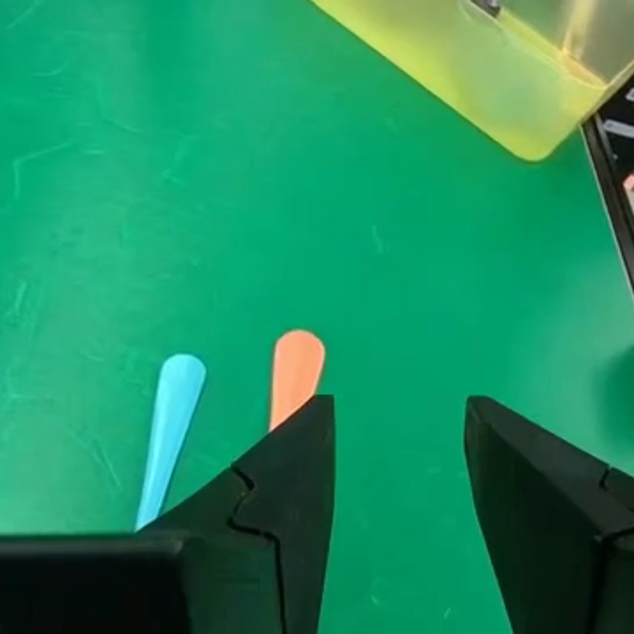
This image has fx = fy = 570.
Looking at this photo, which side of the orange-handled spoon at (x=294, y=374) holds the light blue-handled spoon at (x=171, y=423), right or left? Left
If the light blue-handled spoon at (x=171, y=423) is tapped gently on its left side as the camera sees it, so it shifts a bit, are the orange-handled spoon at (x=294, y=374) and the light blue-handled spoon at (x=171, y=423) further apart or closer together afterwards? Closer together
